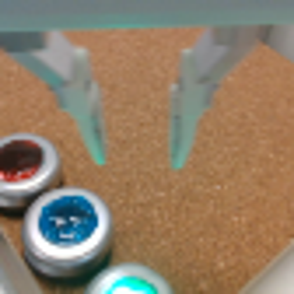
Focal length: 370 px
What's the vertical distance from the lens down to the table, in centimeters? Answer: About 29.2 cm.
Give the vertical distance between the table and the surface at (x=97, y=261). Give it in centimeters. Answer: About 2.4 cm.
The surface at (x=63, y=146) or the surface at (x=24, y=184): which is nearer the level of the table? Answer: The surface at (x=63, y=146).
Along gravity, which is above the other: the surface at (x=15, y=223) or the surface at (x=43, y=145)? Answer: The surface at (x=43, y=145).
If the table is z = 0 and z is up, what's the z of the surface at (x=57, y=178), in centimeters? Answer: About 2.5 cm.
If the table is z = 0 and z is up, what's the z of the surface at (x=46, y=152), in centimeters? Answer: About 3.6 cm.
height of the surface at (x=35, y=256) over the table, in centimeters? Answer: About 3.2 cm.
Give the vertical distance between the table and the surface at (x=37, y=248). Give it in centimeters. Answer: About 3.6 cm.
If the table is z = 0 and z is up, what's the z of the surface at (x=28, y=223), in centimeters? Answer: About 3.7 cm.
